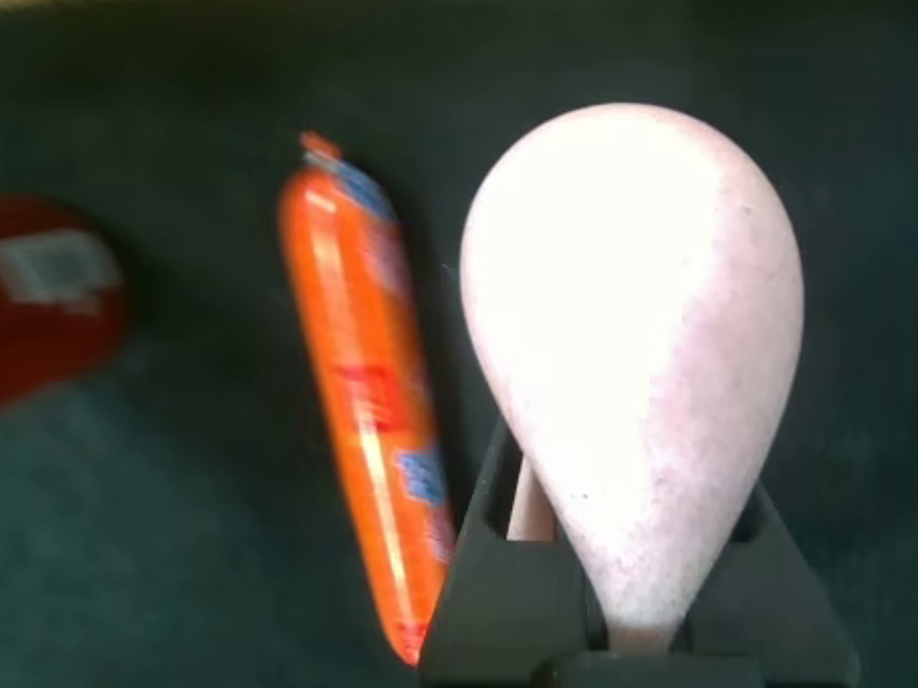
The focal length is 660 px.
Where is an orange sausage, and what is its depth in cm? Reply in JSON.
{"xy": [348, 269], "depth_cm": 17.5}
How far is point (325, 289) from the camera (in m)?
0.18
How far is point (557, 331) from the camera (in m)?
0.08
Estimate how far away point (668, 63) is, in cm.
17.8
